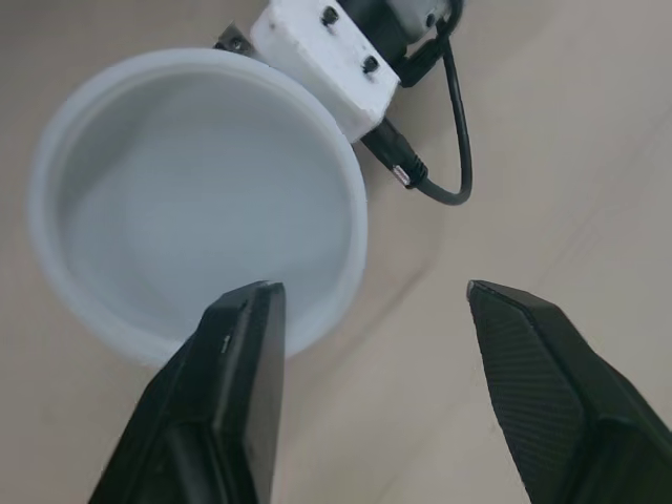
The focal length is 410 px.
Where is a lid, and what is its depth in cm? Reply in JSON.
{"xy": [190, 210], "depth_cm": 10.0}
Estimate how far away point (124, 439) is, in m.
0.061
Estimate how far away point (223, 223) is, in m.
0.103
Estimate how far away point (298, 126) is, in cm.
9.1
